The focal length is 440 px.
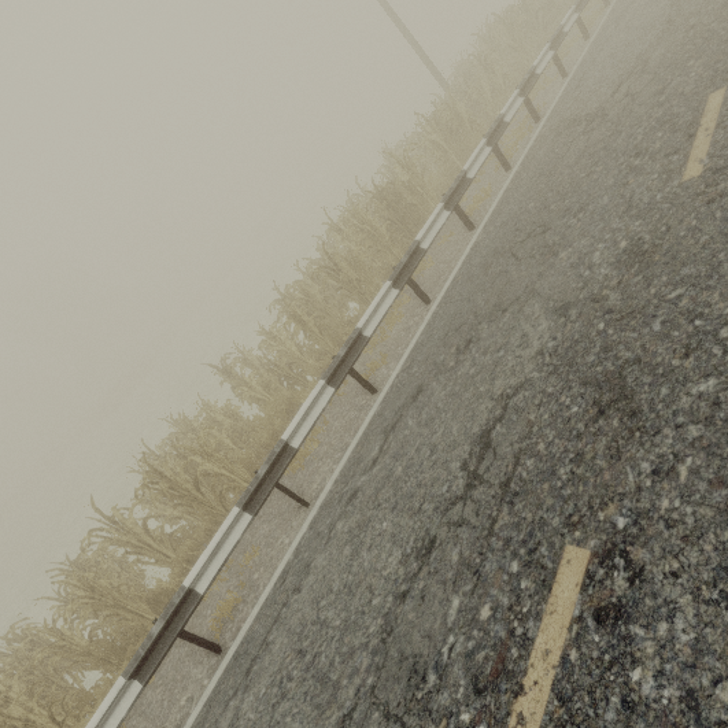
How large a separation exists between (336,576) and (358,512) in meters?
0.72

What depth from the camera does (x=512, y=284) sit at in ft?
18.8

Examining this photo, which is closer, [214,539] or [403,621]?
[403,621]

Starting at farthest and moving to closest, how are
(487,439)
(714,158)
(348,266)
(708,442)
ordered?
(348,266) → (714,158) → (487,439) → (708,442)

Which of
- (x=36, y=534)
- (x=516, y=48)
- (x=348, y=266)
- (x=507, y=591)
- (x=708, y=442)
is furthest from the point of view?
(x=36, y=534)

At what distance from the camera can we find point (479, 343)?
535cm

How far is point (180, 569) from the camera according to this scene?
7420mm

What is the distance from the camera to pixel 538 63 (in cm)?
995

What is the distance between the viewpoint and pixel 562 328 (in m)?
4.36

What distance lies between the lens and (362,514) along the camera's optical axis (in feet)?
15.7

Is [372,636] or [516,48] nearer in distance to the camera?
[372,636]

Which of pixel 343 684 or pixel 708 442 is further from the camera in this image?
pixel 343 684

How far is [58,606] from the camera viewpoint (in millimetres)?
8595

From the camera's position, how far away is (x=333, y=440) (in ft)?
22.9

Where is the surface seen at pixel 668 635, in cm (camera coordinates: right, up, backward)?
(159, -142, -213)

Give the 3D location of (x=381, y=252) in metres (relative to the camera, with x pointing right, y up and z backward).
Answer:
(0.43, 2.50, -10.10)

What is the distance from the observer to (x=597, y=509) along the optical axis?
2847mm

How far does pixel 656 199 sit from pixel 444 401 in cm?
316

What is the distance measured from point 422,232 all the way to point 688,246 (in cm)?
431

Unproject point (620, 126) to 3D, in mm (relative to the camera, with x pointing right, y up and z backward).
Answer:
(3820, 3505, -6479)
